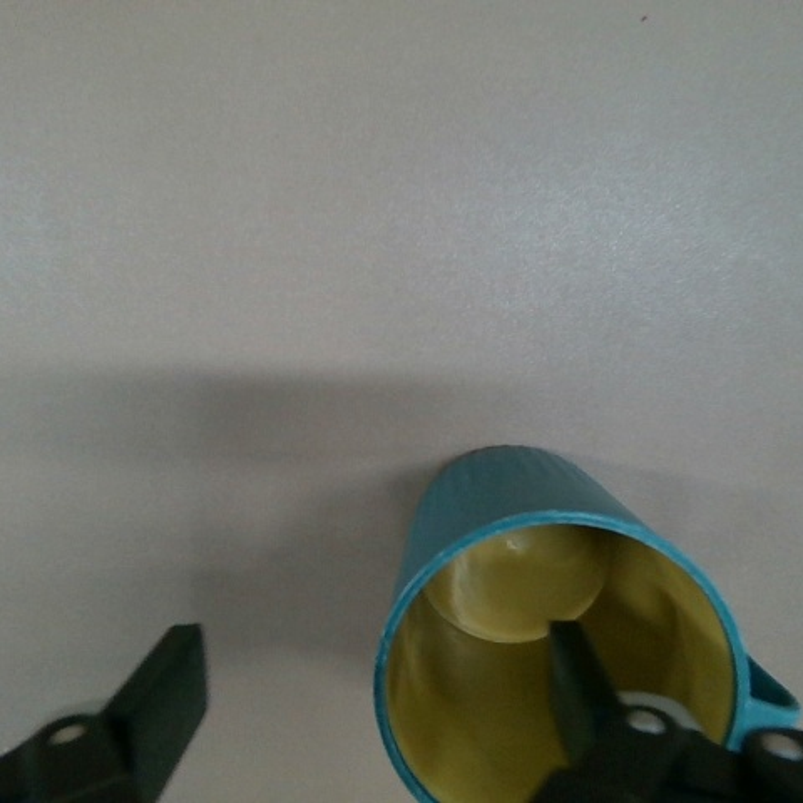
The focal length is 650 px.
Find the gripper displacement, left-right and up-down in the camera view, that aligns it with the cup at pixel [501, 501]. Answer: 1.2in to the right / 1.4in up
